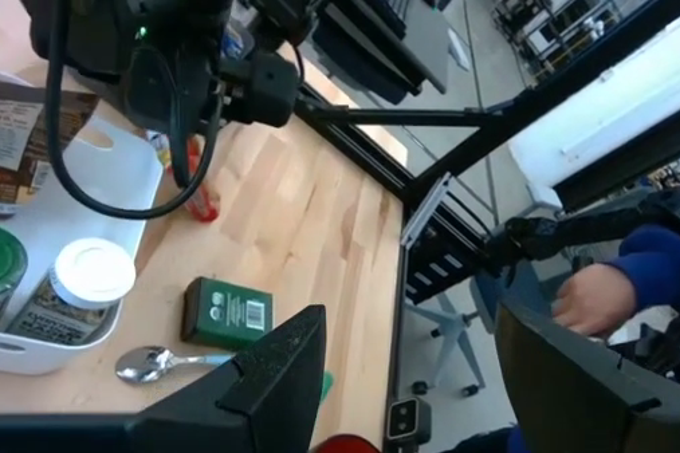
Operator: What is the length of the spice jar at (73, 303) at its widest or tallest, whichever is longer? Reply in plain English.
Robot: Around 7.3 centimetres long.
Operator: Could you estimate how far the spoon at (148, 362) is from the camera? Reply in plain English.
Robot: It's roughly 36.2 centimetres from the lens.
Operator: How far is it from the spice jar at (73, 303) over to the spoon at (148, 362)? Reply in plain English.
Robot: Best guess: 12.4 centimetres.
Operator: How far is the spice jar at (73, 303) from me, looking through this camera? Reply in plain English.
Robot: 25.6 centimetres from the camera.
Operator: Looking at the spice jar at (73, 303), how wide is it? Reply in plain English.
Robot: Around 4.9 centimetres across.
